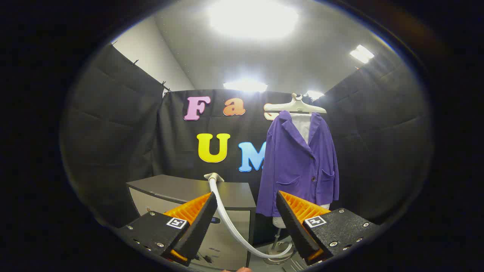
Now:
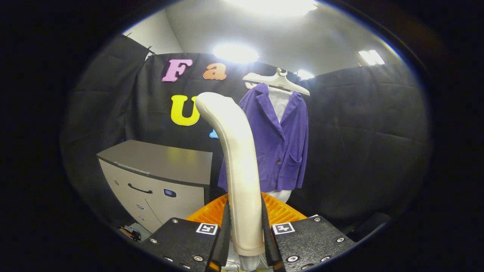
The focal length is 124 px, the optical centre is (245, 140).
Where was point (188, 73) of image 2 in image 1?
[208, 110]
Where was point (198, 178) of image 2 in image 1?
[240, 203]
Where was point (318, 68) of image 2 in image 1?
[324, 84]
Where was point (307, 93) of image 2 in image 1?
[324, 111]
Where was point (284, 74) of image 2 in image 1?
[300, 98]
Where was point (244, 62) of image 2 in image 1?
[257, 93]
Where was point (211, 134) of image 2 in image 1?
[240, 168]
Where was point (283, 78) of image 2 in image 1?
[299, 102]
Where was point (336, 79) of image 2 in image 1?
[342, 90]
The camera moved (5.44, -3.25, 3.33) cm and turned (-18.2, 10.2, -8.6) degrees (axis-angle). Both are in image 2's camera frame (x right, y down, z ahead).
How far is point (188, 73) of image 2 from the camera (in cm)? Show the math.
Match in image 1: (208, 110)
Lens distortion: too large to triangulate
Depth by eye ≈ 90.3 cm
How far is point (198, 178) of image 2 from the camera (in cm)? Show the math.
Match in image 1: (240, 203)
Lens distortion: too large to triangulate
Depth by eye ≈ 38.0 cm
